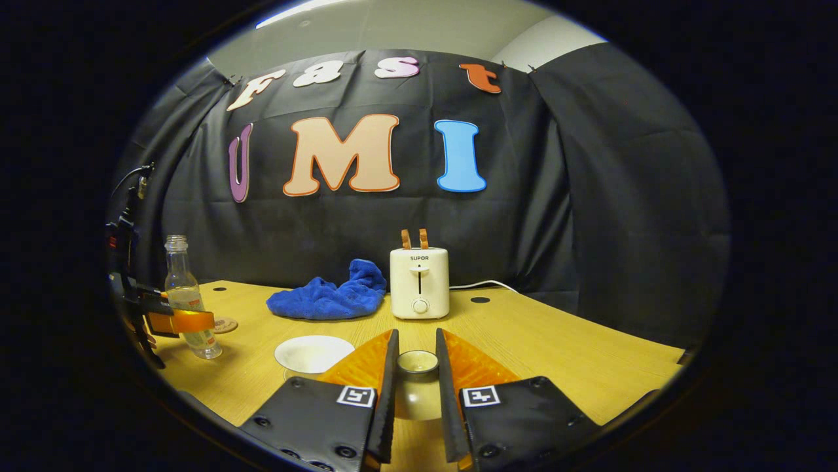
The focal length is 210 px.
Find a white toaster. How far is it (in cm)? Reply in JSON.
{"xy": [417, 264], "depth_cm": 43.4}
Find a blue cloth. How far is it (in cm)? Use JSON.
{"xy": [318, 300], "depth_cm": 43.8}
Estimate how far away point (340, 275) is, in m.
0.675
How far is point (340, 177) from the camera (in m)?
0.602
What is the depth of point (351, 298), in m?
0.508
